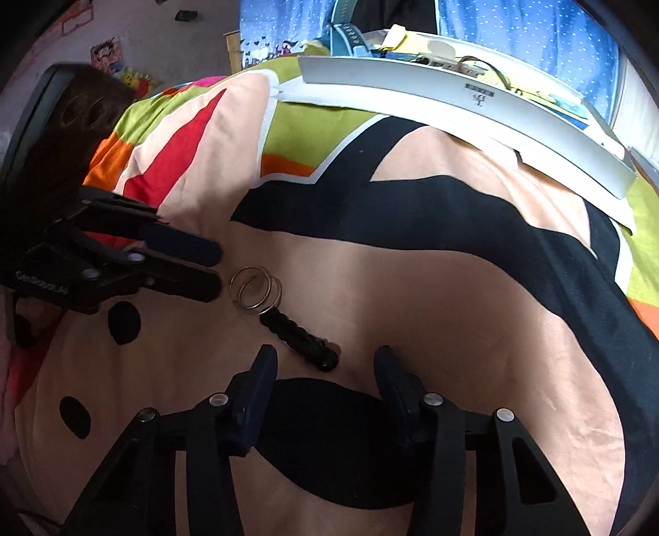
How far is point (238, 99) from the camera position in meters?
0.23

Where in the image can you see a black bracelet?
(301, 340)

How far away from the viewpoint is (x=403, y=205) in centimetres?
13.7

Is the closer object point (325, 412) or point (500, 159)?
point (325, 412)

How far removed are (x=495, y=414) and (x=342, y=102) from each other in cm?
23.3

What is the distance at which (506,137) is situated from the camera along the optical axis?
13.2 centimetres

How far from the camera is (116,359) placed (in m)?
0.11

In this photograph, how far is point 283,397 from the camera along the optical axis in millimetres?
120

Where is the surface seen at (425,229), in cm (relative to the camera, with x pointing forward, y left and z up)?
(12.7, -5.4, 3.1)

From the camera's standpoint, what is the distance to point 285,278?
0.16 m

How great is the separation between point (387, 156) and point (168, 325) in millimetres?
178

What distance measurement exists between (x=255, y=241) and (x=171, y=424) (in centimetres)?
13.4

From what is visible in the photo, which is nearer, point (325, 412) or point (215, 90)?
point (325, 412)

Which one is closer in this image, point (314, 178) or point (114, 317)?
point (114, 317)

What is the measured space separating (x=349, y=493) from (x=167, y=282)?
0.439ft

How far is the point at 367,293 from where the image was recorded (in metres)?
0.14

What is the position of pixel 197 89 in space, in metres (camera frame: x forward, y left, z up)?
(0.355, 0.268, 0.410)

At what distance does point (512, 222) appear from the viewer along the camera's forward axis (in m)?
0.12
